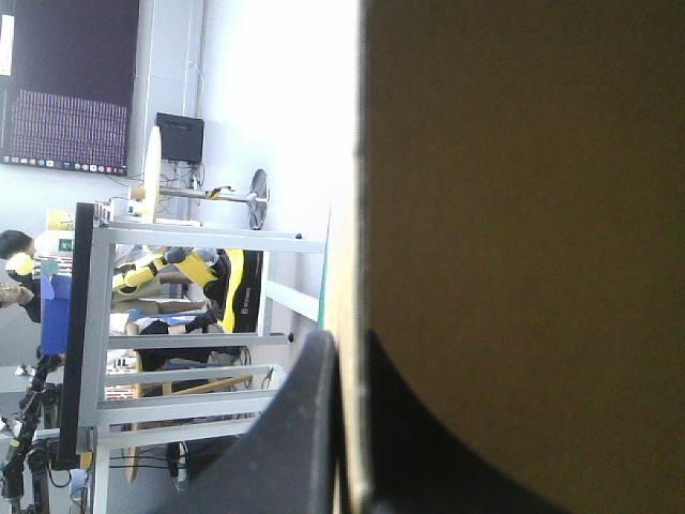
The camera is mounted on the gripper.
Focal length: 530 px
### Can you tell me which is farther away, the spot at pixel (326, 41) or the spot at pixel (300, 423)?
spot at pixel (326, 41)

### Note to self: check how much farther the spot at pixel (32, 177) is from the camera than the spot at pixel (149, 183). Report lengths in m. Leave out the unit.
1.44

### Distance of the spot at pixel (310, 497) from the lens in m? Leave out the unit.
0.06

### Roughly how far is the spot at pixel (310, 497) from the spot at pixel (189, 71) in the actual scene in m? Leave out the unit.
5.78

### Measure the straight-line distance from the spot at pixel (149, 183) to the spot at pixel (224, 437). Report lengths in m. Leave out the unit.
1.73

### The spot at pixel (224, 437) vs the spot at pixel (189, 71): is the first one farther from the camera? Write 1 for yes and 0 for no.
0

